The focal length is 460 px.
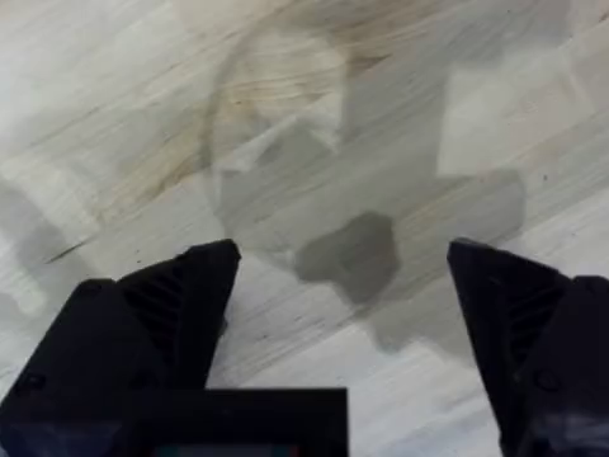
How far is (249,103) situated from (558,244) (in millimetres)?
213

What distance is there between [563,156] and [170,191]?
0.245 m

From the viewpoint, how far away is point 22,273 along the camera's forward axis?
0.319 metres

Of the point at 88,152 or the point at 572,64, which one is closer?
the point at 572,64

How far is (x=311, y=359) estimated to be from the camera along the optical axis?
31.7cm

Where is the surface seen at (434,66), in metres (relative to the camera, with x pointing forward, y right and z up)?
(0.268, 0.077, 0.096)

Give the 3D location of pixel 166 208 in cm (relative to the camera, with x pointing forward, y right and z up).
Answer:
(30.1, -8.6, 1.3)

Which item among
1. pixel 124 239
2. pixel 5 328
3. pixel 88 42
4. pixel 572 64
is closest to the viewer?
pixel 572 64

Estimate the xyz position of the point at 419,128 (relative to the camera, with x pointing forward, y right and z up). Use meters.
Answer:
(0.276, 0.070, 0.061)

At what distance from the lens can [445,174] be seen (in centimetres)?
28.1

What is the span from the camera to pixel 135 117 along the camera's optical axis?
0.289 m

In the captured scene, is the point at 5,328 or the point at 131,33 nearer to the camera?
the point at 131,33

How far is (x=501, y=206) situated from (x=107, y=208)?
9.79 inches

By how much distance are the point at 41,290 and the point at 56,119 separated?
0.368 feet

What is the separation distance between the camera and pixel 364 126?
279 millimetres

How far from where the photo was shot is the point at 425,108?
0.898 ft

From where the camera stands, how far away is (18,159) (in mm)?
301

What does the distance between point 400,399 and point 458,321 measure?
69mm

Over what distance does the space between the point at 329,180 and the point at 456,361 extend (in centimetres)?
15.0

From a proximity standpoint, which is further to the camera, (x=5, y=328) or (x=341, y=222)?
(x=5, y=328)

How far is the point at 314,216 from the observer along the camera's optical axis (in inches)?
11.58

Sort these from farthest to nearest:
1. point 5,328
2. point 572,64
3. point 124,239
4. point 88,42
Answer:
1. point 5,328
2. point 124,239
3. point 88,42
4. point 572,64

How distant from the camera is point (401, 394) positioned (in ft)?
1.044
